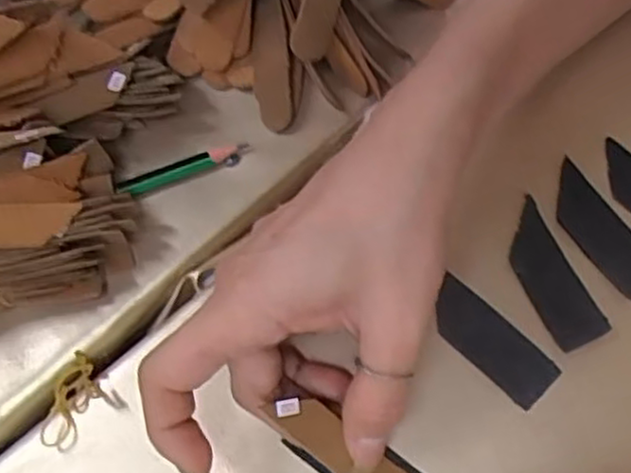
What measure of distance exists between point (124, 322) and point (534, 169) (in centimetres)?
18.6

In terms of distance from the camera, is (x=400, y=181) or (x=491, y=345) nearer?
(x=400, y=181)

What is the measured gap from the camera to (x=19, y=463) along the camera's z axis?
0.29 metres

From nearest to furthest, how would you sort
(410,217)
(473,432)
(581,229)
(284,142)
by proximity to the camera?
(410,217)
(473,432)
(581,229)
(284,142)

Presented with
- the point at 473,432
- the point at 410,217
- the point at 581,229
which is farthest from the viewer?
the point at 581,229

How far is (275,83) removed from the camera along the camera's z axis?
33.8 cm

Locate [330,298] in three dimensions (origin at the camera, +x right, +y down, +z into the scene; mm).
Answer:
(6, 20, 232)

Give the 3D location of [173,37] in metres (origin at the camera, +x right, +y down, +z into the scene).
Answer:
(-0.065, -0.094, 0.354)

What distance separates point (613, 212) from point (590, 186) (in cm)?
1.5

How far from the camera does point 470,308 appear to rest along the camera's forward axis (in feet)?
0.95

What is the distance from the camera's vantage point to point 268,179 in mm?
328

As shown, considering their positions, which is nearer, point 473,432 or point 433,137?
point 433,137

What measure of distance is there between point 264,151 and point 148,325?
91 millimetres

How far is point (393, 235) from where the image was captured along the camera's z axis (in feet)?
0.76

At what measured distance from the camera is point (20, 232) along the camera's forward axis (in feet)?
0.96

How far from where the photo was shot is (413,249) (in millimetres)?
234

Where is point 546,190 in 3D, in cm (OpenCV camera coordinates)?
(10.2, -2.0, 30.9)

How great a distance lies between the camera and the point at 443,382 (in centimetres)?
27.7

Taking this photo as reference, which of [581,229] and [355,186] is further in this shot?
[581,229]

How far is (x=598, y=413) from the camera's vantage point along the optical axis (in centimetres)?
26.7

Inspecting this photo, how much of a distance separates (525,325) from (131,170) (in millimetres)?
188

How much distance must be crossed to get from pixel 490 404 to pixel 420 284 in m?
0.07

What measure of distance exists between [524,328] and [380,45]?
0.495ft
